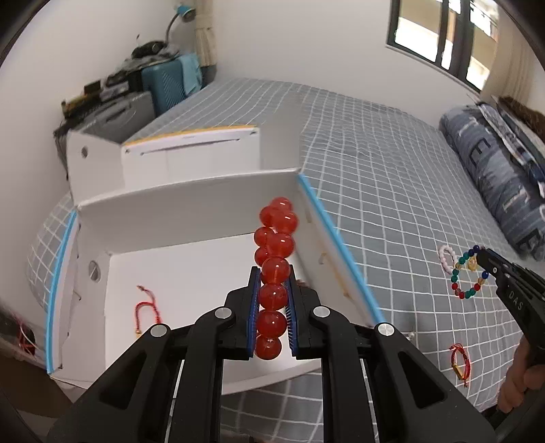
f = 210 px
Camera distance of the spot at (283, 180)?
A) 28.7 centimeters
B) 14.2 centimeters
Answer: A
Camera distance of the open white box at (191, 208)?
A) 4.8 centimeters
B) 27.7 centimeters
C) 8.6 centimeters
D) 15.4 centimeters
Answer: B
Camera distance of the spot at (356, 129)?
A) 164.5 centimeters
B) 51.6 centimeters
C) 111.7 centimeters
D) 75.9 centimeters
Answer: D
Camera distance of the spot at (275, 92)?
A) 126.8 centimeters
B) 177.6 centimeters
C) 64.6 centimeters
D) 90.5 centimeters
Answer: D
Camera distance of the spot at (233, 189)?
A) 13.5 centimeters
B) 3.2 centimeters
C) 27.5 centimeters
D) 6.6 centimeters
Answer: C
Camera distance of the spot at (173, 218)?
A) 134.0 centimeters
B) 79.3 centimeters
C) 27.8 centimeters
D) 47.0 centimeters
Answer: C
